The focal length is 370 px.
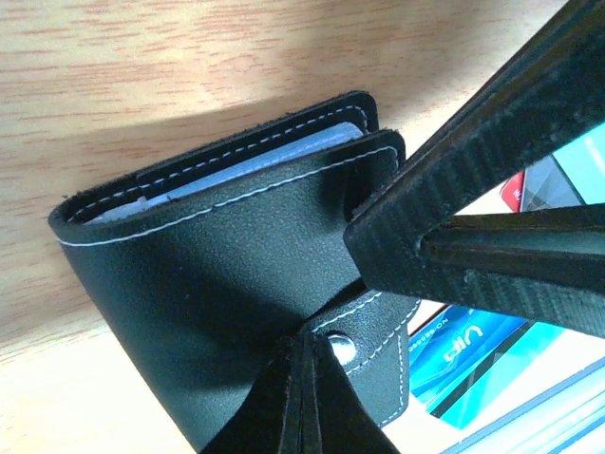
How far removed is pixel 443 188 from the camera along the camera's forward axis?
0.061 m

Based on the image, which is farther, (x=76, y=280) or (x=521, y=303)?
(x=76, y=280)

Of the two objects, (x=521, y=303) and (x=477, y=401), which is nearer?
(x=521, y=303)

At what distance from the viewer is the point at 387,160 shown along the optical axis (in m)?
0.085

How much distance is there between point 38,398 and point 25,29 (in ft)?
0.283

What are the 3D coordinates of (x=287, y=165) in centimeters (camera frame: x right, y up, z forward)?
(-0.3, 1.2, 7.5)

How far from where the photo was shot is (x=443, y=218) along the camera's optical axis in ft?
0.208

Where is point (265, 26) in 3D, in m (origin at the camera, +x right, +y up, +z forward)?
(-0.008, 0.041, 0.076)

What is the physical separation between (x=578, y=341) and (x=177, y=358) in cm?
24.8

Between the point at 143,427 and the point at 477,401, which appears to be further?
the point at 477,401

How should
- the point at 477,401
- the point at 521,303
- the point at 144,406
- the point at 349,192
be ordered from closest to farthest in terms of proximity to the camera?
1. the point at 521,303
2. the point at 349,192
3. the point at 144,406
4. the point at 477,401

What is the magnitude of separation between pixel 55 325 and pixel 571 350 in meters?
0.271

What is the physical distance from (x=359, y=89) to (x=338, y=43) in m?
0.012

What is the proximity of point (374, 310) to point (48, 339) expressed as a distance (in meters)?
0.081

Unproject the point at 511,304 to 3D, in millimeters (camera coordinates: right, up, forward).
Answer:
(37, -14, 65)

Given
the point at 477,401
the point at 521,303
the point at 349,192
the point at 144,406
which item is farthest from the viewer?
the point at 477,401

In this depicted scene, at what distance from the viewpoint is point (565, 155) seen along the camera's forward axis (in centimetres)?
13.4

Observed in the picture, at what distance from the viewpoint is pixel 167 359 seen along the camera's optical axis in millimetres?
82

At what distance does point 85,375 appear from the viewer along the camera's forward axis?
9.7 centimetres

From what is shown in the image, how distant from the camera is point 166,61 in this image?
72 millimetres

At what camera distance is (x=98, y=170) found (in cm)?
7.6

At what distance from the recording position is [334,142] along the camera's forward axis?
87 millimetres

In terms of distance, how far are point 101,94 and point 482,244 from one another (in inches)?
3.20
